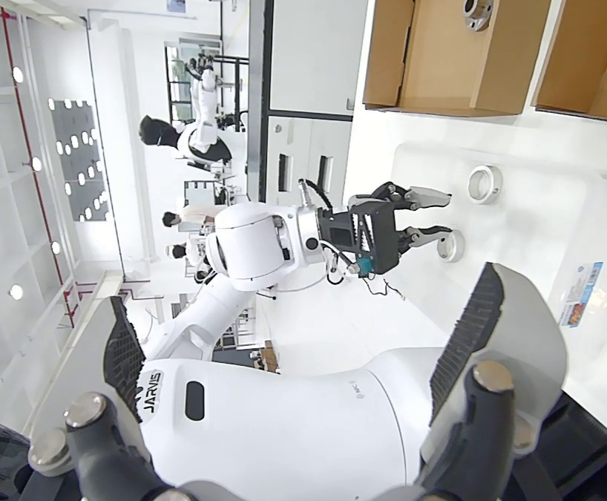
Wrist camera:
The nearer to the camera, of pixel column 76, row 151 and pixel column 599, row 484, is pixel column 599, row 484.
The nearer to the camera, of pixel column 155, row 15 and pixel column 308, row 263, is pixel column 308, row 263.
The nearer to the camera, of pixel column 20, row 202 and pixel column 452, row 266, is pixel column 452, row 266.
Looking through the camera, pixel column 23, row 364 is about 4.62m away.
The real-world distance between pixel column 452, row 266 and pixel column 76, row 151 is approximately 6.26m.
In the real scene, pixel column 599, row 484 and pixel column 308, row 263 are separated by 0.73m, point to point.
